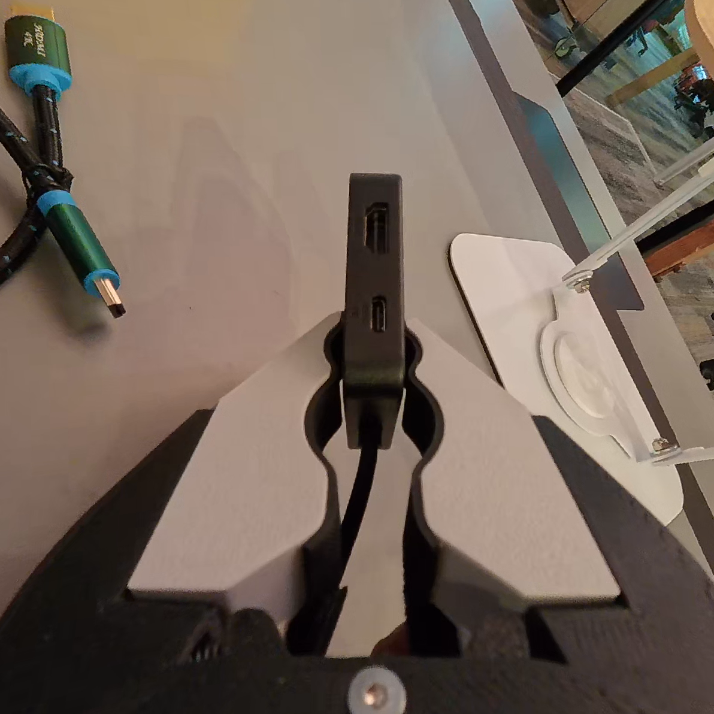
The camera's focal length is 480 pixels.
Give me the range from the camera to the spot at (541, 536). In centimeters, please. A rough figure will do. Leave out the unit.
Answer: 7
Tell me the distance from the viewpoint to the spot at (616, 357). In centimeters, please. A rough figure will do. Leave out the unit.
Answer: 38
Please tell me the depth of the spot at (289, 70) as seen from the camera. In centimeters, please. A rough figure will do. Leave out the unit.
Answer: 29
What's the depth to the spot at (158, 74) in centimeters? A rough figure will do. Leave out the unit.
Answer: 23
